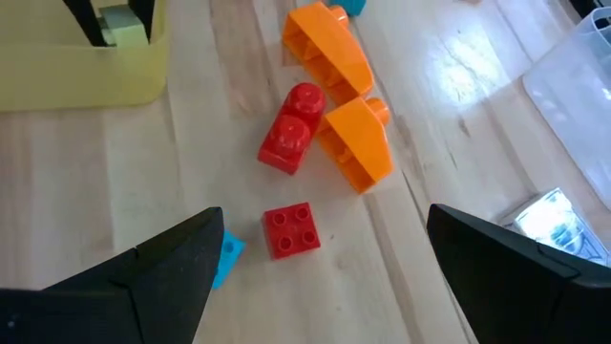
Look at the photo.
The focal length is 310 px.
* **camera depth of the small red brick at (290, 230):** 20.5 cm
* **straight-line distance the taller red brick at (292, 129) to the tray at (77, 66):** 13.3 cm
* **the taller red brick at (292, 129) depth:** 21.4 cm
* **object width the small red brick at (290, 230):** 3.3 cm
